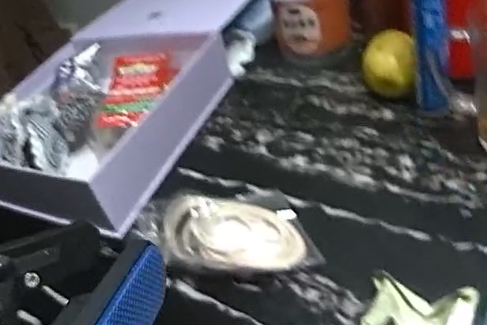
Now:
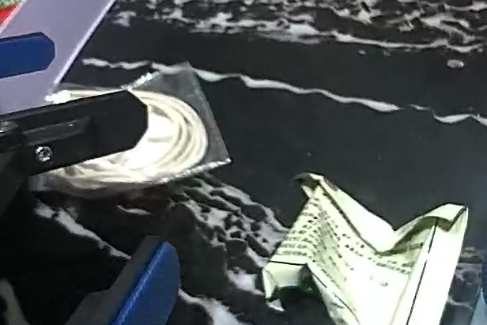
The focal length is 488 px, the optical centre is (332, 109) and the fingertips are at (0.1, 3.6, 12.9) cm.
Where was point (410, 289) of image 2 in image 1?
out of view
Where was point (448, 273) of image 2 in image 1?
out of view
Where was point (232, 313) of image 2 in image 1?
out of view
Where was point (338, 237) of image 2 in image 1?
[399, 307]
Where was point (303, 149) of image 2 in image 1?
[369, 257]
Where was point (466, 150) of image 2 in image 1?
[472, 264]
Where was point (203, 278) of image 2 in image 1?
out of view
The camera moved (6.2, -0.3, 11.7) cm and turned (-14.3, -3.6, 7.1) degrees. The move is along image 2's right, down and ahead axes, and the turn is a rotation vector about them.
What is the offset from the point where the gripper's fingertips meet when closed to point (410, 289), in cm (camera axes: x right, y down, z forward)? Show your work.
Same point in image 1: out of view, so can't triangulate
Depth by eye ~ 12.5 cm
Right of the camera ~ 2.1 cm
Down from the camera ~ 4.9 cm
From the fingertips = (right, down, depth) - fingertips = (2.1, 4.9, 12.5) - (0.1, 3.6, 12.9) = (2.0, 1.3, -0.4) cm
Between the fingers? maybe
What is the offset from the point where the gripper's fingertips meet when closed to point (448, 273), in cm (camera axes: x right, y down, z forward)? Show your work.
Same point in image 1: out of view, so can't triangulate
Depth by eye ~ 12.4 cm
Right of the camera ~ 3.1 cm
Down from the camera ~ 4.4 cm
From the fingertips = (right, down, depth) - fingertips = (3.1, 4.4, 12.4) - (0.1, 3.6, 12.9) = (3.0, 0.8, -0.5) cm
Between the fingers? maybe
